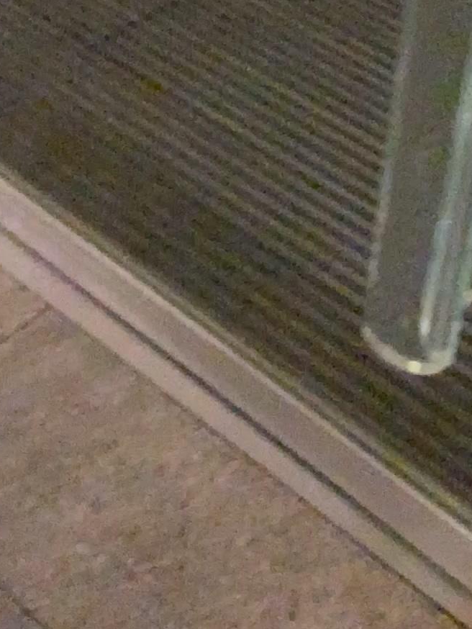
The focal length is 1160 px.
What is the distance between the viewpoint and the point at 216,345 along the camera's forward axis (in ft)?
5.10

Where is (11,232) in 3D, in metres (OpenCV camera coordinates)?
(-0.33, -0.12, 1.71)

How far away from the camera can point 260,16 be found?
6.80 feet

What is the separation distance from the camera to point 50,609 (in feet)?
4.39

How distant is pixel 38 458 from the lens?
4.81 feet

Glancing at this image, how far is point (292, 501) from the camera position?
143cm

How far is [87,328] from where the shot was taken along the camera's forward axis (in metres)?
1.60

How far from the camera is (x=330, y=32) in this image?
204cm

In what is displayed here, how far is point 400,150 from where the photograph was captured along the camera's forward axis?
1.86 meters

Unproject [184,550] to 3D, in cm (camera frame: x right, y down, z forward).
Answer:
(-6, 27, 139)

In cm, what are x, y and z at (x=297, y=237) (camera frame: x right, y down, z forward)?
(9, -12, 172)

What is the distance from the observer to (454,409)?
153 cm
